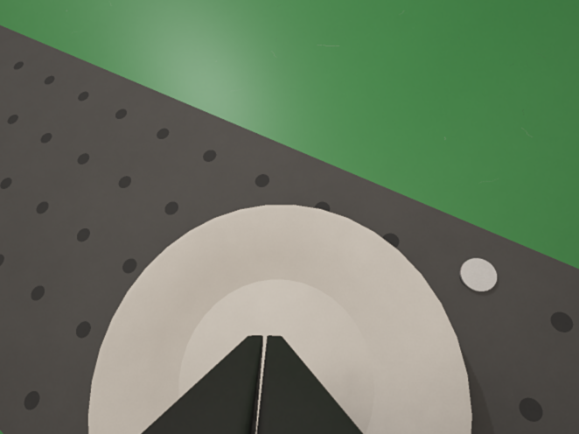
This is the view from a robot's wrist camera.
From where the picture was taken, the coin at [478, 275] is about 18.9 cm away.
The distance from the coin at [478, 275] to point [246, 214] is 13.1 cm.
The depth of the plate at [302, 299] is 19.8 cm.
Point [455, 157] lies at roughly 22.0 cm from the camera.
